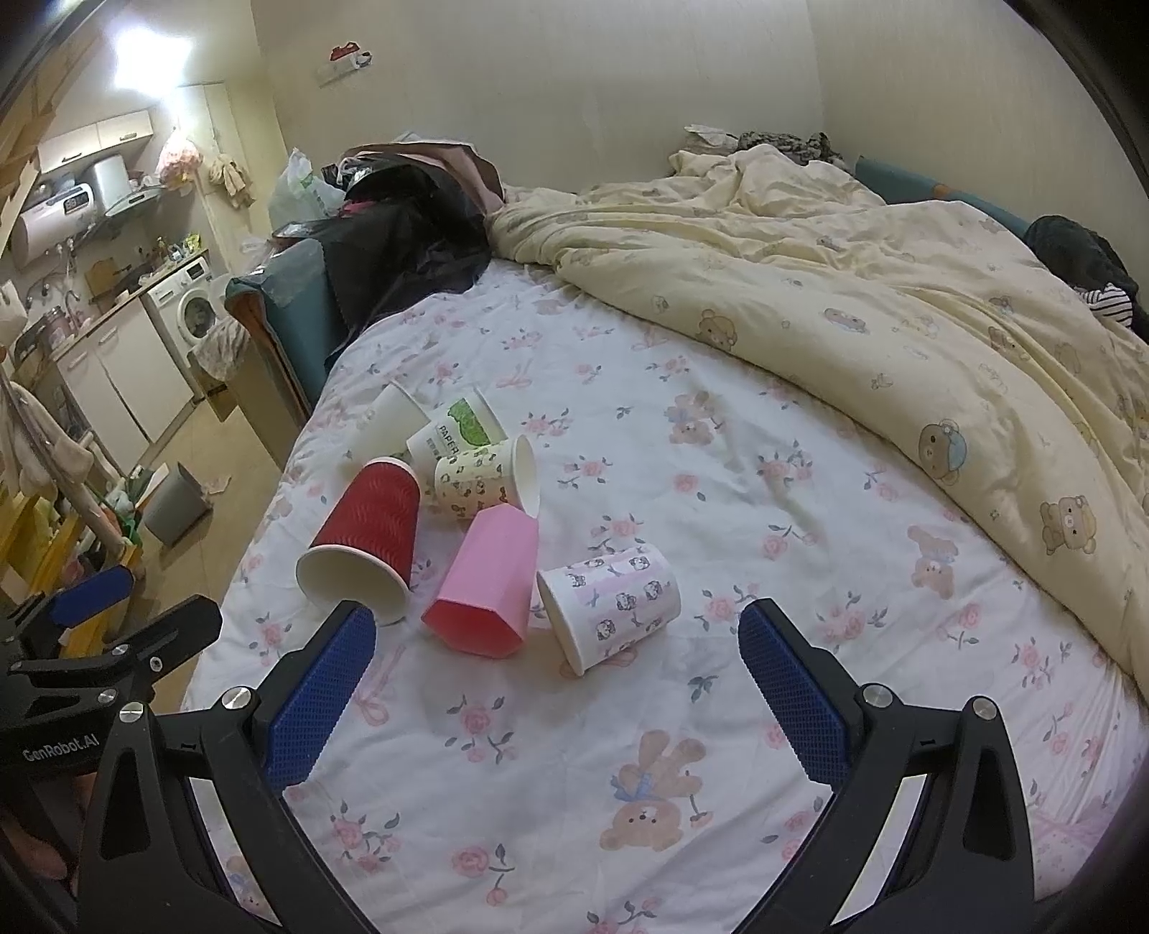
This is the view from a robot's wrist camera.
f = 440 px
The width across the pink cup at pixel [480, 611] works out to 5.5 cm.
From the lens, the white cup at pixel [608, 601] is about 23.9 cm away.
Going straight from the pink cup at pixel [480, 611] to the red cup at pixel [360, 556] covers 8.9 cm.
